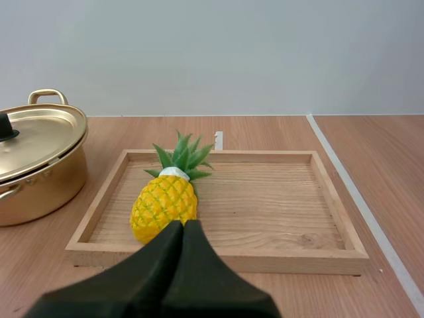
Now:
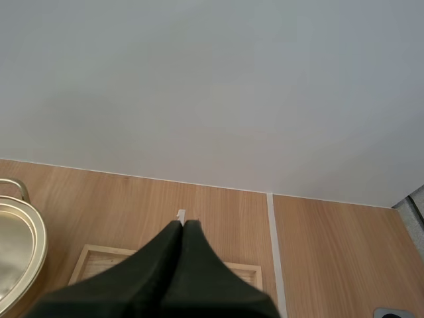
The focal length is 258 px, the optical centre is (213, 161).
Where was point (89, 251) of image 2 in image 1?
[127, 154]
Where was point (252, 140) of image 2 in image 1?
[280, 35]
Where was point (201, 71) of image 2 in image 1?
out of view
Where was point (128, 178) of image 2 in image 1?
[161, 118]
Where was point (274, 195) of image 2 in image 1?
[314, 116]
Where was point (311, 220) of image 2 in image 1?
[361, 128]
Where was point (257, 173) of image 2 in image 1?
[291, 85]
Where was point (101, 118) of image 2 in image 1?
[133, 36]
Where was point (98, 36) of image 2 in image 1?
out of view
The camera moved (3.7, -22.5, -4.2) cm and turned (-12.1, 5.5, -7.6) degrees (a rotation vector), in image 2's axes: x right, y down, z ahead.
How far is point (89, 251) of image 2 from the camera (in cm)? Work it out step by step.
Same point in image 1: (127, 154)
Lens distortion: small
Without the rotation = (127, 154) rotated by (12.1, -5.5, 7.6) degrees = (101, 83)
Shift in y = 83 - 251 = -168 px
Pixels from centre = 83 - 161 = -78 px
Depth = (focal length × move down - pixels from centre × move ahead) / shift = (258 × (-22.5) - (-78) × (-4.2)) / (-168) = (-5805 - 327.6) / (-168) = -6132.6 / (-168) = 36.5 cm
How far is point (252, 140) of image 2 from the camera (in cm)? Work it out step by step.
Same point in image 1: (280, 35)
Lens distortion: small
Without the rotation = (280, 35) rotated by (12.1, -5.5, 7.6) degrees = (283, -27)
Shift in y = -27 - 140 = -167 px
Pixels from centre = -27 - 161 = -188 px
Depth = (focal length × move down - pixels from centre × move ahead) / shift = (258 × (-22.5) - (-188) × (-4.2)) / (-167) = (-5805 - 789.6) / (-167) = -6594.6 / (-167) = 39.5 cm
